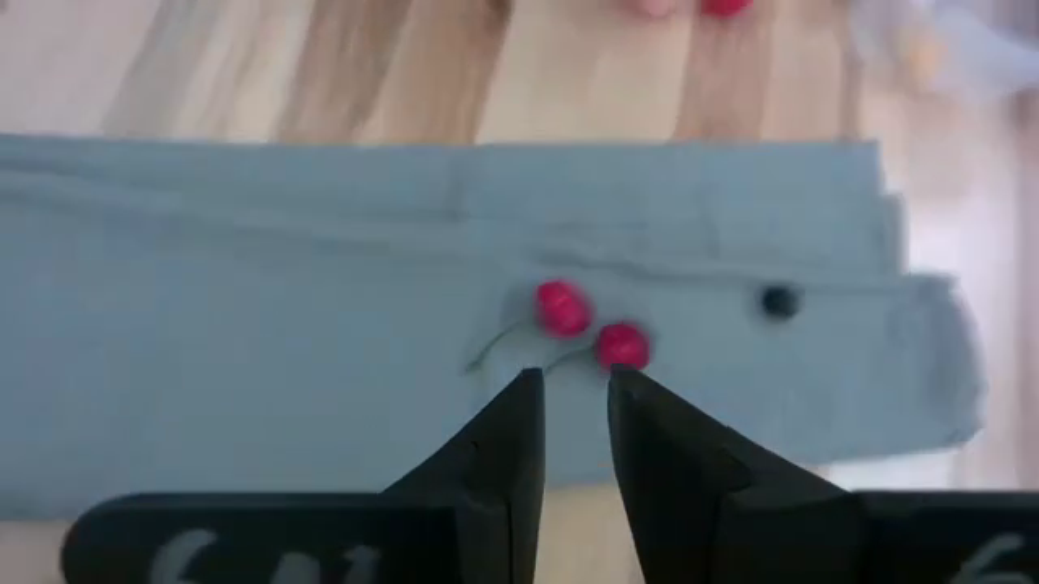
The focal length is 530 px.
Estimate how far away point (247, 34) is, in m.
0.205
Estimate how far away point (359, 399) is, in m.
0.182
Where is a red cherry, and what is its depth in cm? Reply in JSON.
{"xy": [622, 343], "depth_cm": 20.5}
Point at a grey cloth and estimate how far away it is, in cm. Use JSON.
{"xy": [262, 292], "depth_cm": 18.6}
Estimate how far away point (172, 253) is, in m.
0.179
